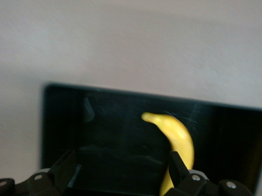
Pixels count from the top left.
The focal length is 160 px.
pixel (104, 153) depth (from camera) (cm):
32
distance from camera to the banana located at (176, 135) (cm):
28
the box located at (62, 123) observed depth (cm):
28
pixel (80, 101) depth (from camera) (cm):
30
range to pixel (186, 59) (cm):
30
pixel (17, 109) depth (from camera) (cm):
31
